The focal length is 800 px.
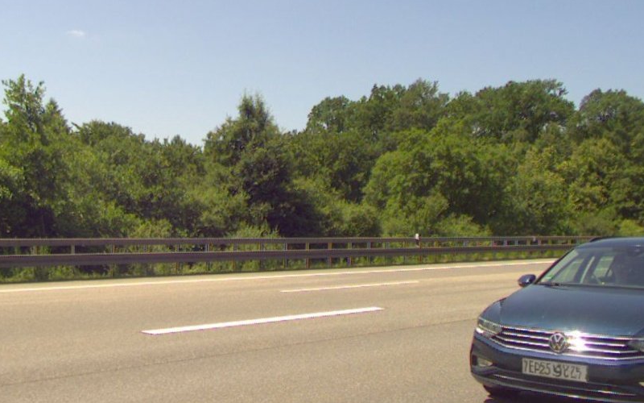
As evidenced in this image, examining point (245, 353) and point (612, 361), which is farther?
point (245, 353)

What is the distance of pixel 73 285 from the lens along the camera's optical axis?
18.8 m

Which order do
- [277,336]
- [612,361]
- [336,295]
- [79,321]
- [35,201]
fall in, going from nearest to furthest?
[612,361], [277,336], [79,321], [336,295], [35,201]

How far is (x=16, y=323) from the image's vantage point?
36.9 ft

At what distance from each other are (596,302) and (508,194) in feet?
163

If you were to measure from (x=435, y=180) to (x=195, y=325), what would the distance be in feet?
143

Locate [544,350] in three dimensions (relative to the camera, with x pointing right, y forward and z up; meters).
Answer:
(1.73, 6.97, -1.16)

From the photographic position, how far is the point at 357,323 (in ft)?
41.8

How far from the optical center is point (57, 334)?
34.0 feet

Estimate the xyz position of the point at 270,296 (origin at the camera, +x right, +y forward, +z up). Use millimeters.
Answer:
(-1098, 17209, -1940)

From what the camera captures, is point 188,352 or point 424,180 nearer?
point 188,352

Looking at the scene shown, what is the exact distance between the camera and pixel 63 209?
27.5 metres

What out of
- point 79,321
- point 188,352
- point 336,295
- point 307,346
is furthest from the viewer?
point 336,295

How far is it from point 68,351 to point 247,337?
2.65m

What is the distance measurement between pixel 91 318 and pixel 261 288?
7.61 meters

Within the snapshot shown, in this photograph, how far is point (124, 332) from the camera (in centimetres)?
1079

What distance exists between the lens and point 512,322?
24.8 feet

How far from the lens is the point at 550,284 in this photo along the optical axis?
26.2 ft

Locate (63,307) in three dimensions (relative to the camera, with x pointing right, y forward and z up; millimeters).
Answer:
(-4573, 13687, -1825)

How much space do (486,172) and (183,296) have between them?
37919 mm

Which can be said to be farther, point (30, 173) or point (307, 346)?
point (30, 173)

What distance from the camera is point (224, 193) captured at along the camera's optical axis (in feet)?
118

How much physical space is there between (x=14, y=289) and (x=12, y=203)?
28.1 feet
